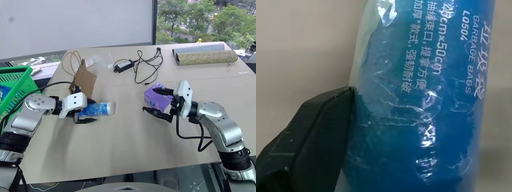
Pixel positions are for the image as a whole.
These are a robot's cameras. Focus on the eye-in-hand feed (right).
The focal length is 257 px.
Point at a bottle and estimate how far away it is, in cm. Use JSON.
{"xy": [428, 87], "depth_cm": 8.0}
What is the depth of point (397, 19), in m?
0.08
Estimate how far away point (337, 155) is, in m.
0.08
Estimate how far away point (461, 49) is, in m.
0.08
